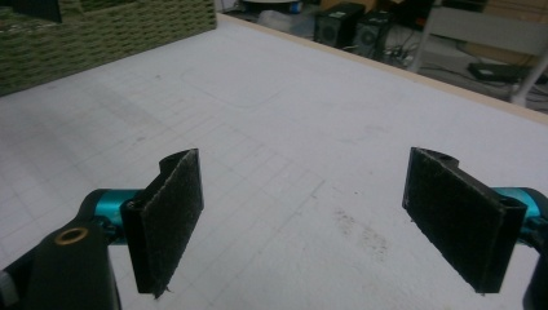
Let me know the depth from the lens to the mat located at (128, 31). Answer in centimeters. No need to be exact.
44cm
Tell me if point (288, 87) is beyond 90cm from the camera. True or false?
false
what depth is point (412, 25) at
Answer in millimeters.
2333mm
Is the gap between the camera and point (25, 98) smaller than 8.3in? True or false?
false
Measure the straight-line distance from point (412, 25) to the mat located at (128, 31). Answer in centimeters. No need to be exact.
252cm
